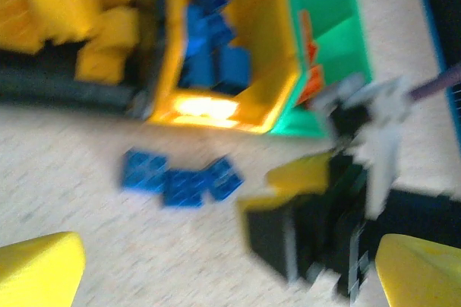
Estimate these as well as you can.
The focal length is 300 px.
**Suppose the frame gets spun around a half turn. Would the blue lego located at 145,167 then be to the left or right of the yellow lego located at 64,4?
A) left
B) right**
A

**If I draw an arrow from the gripper to the blue lego located at 145,167, does it point left or right?
A) left
B) right**
A

**Which direction, right or left, in the camera's frame, would you tell someone to slide the yellow lego located at 64,4 so it sits level with the gripper side to side?
A) right
B) left**
A

